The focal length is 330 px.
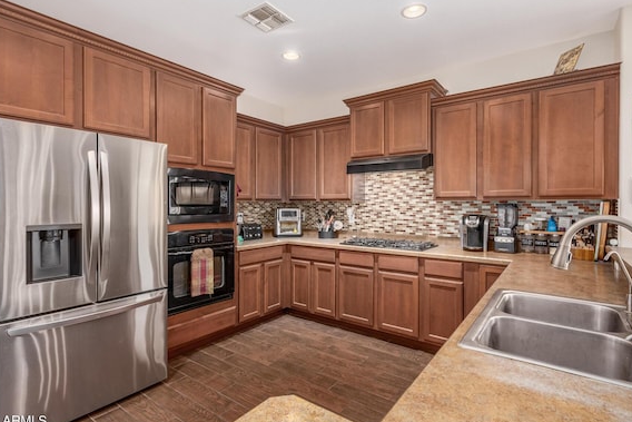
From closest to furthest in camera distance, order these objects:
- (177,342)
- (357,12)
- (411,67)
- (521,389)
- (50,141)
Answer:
(521,389) < (50,141) < (357,12) < (177,342) < (411,67)

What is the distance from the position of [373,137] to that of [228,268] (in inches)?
77.2

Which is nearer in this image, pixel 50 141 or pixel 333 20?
pixel 50 141

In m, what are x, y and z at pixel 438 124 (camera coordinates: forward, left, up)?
(3.12, -1.17, 0.83)

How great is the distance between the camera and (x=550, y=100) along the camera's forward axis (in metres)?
2.58

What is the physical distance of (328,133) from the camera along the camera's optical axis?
404 cm

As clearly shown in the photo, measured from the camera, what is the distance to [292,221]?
4.04 meters

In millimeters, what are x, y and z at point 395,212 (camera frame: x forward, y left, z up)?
(3837, -927, -11)

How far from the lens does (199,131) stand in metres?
2.96

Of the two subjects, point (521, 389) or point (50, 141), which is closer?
point (521, 389)

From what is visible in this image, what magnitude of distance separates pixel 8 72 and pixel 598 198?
13.2 feet

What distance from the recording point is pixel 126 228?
7.33 feet

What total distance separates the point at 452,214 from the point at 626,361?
2.44 m

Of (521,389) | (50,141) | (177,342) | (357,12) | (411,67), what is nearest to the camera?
(521,389)

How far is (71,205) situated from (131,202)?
0.34 meters

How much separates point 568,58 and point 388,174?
1903 millimetres

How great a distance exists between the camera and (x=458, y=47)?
9.51 ft

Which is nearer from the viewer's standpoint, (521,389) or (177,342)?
(521,389)

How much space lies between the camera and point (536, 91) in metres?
2.64

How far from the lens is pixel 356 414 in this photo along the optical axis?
83.3 inches

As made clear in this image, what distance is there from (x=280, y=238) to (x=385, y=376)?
6.16ft

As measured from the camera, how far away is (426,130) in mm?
3113

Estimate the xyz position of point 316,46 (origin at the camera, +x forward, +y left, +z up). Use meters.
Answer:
(2.92, -0.01, 1.46)
